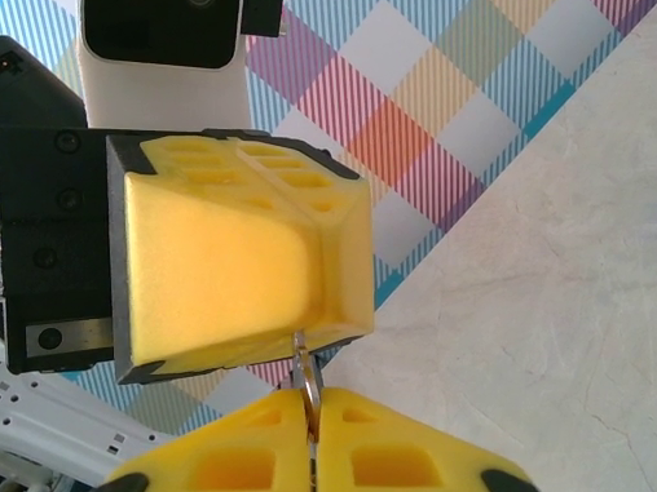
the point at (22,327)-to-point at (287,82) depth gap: 516 millimetres
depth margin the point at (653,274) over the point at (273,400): 294 millimetres
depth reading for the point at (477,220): 628 millimetres
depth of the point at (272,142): 131 millimetres
